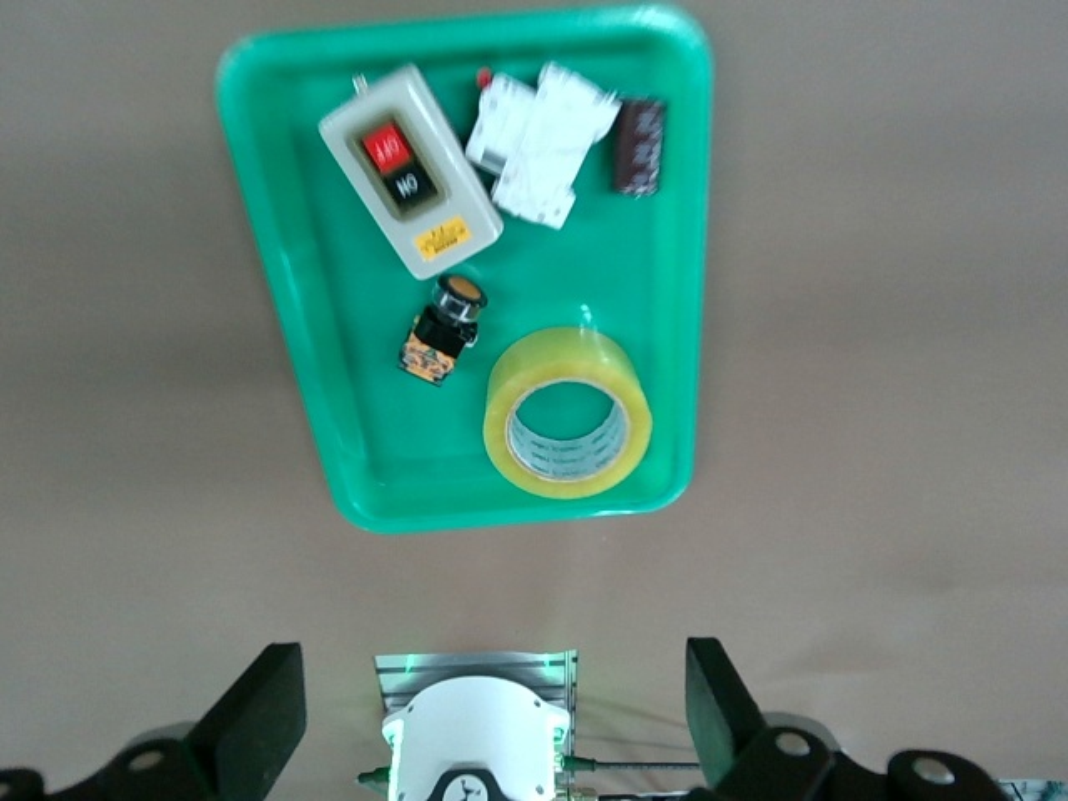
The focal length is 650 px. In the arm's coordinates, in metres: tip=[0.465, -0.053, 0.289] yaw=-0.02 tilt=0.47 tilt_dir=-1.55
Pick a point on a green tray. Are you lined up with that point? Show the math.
Green tray: at (334, 386)
Going straight down, the gripper lands at: (509, 262)
Error right in the picture: about -0.122 m
Error up in the picture: about -0.077 m
Picture right, in the arm's axes = (cos(yaw), sin(yaw)) = (cos(-0.02), sin(-0.02)) = (1.000, -0.020)
Picture up, in the arm's axes = (-sin(yaw), cos(yaw)) = (0.020, 1.000)
Move = error right * picture right + error up * picture up = -0.122 * (1.000, -0.020) + (-0.077) * (0.020, 1.000) = (-0.124, -0.075) m
Target = tip + move = (0.465, -0.053) + (-0.124, -0.075) = (0.341, -0.128) m
Distance to move = sqrt((-0.124)^2 + (-0.075)^2) = 0.145 m
Lined up (within 0.02 m)? 0.145 >= 0.02, so no
